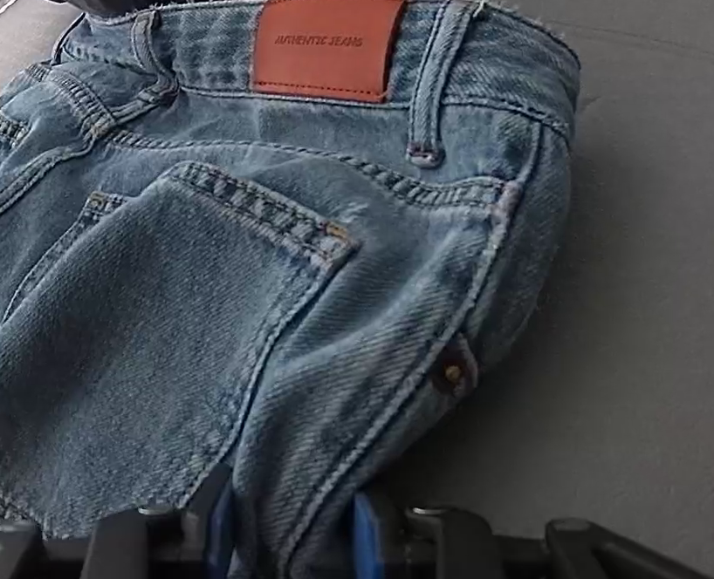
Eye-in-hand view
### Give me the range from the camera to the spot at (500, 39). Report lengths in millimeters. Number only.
176

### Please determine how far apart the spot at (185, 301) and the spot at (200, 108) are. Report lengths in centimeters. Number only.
11.4

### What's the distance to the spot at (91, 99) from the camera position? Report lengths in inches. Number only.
10.6

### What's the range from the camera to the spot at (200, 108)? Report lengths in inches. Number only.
10.2

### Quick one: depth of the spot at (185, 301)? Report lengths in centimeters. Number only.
18.0

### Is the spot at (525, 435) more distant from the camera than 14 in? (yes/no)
No.

